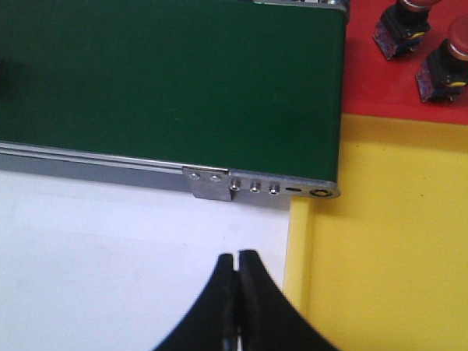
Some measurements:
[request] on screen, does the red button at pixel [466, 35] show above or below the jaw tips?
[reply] Above.
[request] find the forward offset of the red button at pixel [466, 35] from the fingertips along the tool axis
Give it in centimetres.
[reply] 21.3
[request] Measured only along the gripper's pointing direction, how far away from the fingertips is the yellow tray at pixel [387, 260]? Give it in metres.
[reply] 0.171
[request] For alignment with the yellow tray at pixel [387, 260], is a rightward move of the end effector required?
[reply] Yes.
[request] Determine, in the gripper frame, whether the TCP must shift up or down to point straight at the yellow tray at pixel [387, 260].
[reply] down
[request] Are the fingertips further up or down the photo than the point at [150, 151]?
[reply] Down.
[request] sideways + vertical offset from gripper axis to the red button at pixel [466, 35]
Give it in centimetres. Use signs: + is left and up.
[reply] (-17.0, 6.9)
